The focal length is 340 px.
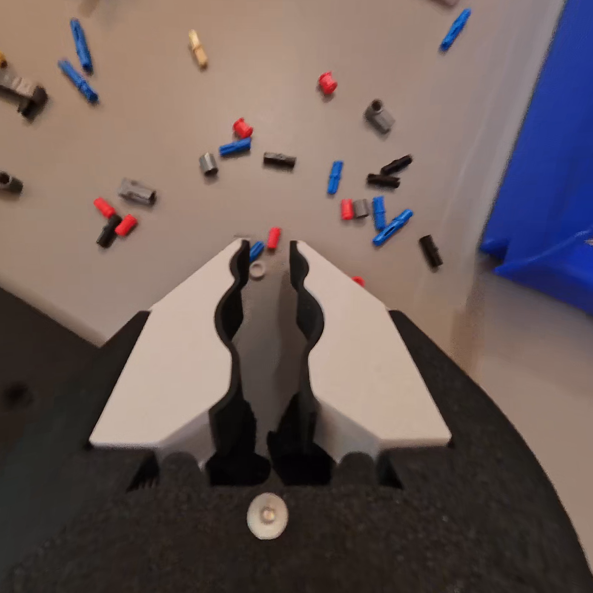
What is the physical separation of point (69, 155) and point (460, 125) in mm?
198

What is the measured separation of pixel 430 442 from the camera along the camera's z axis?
67 millimetres

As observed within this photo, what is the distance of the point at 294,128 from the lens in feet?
0.56

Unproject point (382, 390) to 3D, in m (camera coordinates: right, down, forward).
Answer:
(0.018, 0.020, 0.075)

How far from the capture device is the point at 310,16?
174 mm

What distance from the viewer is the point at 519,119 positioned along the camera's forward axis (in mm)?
188

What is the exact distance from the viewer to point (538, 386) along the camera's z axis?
181mm

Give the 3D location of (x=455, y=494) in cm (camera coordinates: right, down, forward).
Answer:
(2.5, 3.2, 5.9)

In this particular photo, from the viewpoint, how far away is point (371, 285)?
6.77 inches

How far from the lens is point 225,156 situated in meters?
0.16

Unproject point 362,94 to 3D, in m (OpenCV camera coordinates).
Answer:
(0.034, -0.106, 0.176)

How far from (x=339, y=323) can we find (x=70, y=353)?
11.6 centimetres

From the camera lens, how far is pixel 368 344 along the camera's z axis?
0.09 metres

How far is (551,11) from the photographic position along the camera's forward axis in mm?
194

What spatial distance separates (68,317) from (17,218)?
52 mm

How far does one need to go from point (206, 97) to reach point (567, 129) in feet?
0.52
